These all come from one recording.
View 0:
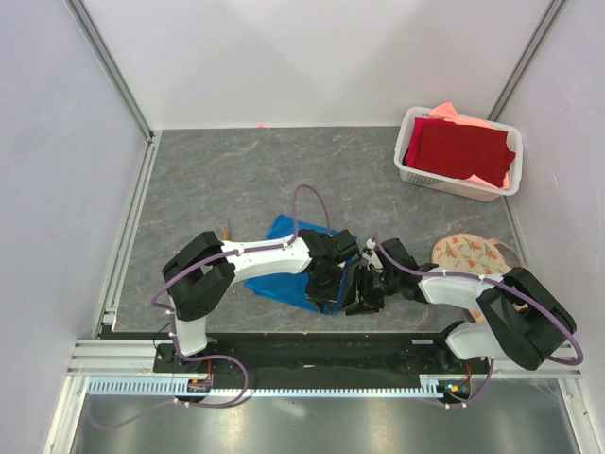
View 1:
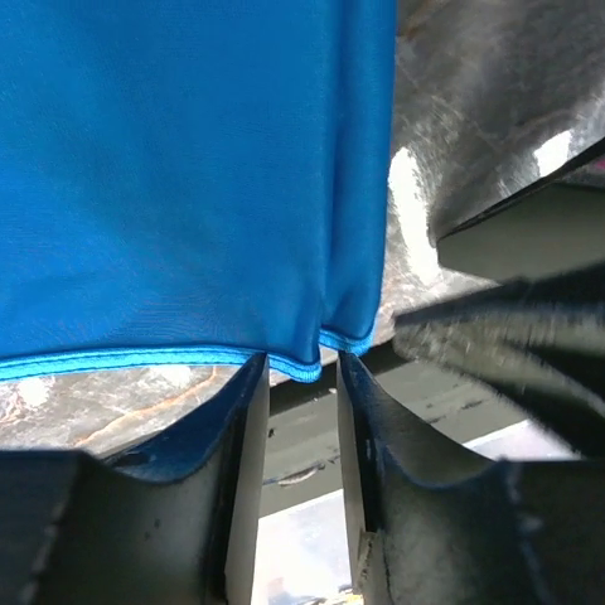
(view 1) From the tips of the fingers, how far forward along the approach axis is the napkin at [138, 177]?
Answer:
1.3 cm
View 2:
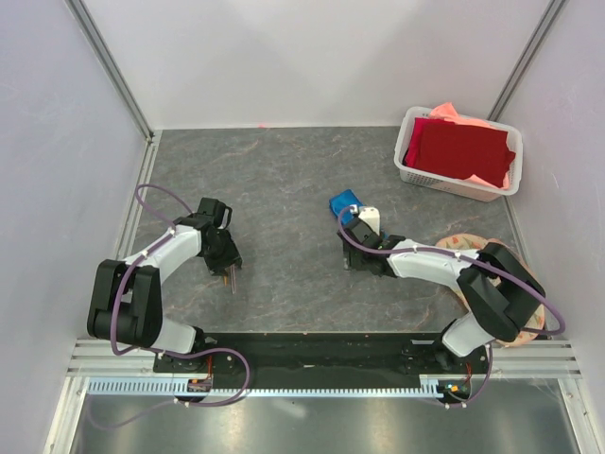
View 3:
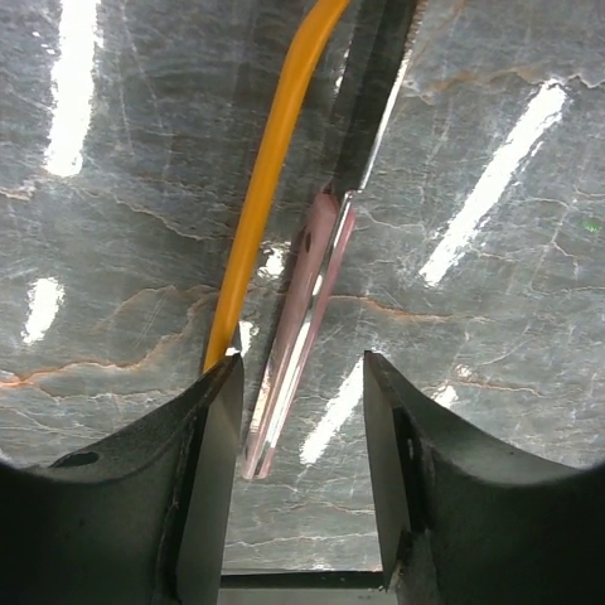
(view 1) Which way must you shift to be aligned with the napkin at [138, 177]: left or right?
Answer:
Left
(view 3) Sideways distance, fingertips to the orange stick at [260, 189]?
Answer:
0.9 cm left
